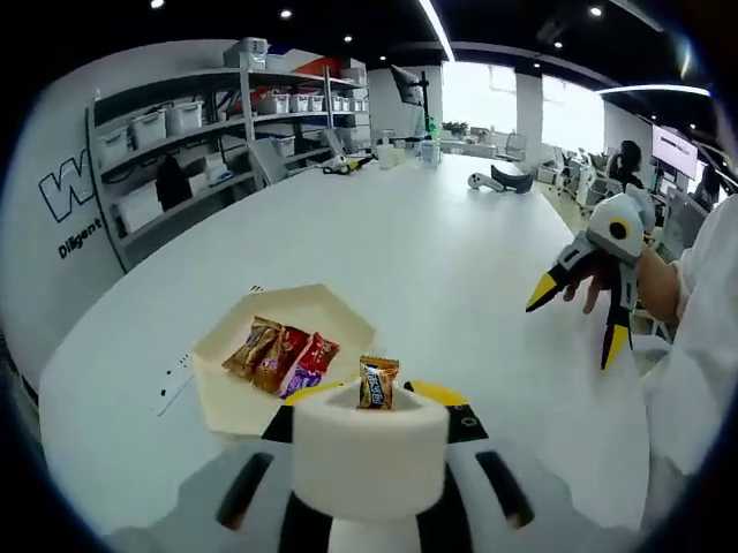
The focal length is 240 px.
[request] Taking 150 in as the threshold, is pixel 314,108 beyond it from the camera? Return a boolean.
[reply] false
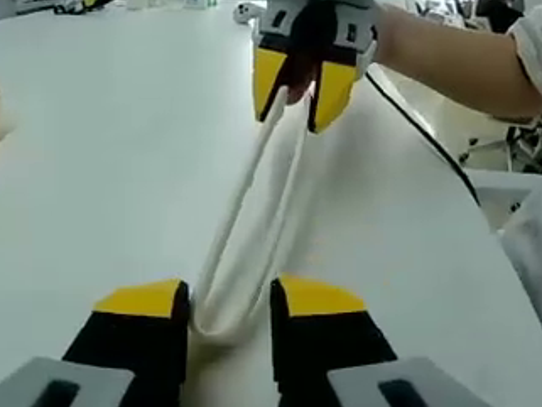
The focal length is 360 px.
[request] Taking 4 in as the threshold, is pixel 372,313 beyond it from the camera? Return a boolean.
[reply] true
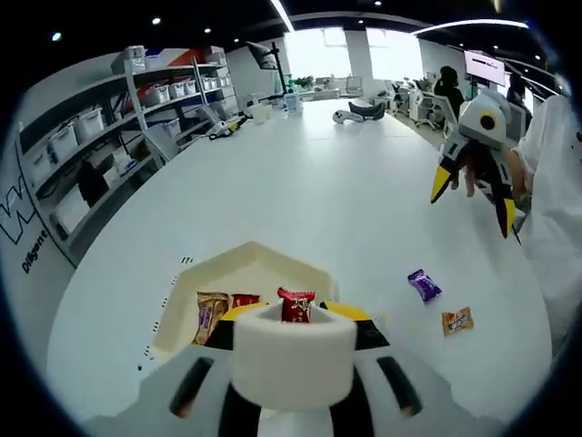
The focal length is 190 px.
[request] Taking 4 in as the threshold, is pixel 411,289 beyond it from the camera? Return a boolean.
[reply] true
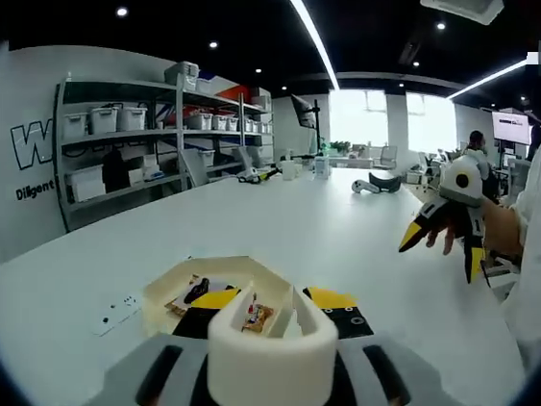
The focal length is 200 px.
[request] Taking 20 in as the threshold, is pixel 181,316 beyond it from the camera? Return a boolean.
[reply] false
